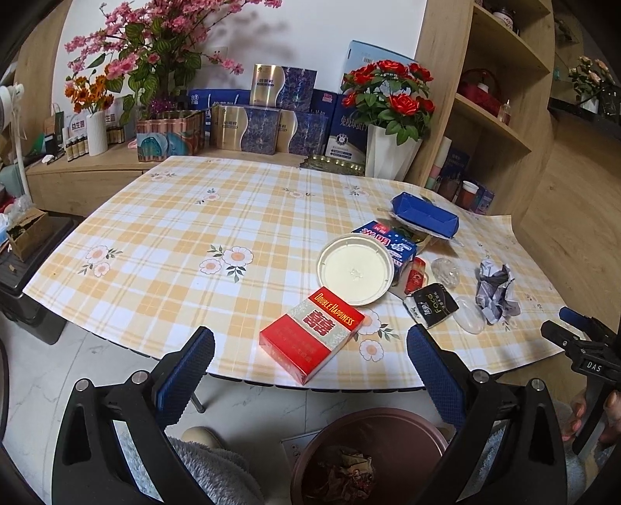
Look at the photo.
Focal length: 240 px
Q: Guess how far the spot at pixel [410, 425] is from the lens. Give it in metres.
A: ~0.301 m
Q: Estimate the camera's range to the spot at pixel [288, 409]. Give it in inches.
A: ~22.7 in
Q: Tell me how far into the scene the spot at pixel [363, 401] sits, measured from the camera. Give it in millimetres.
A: ~631 mm
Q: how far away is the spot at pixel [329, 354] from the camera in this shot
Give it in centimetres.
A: ~19.0 cm
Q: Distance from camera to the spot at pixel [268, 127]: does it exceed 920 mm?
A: no
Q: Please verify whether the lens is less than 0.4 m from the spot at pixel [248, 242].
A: yes
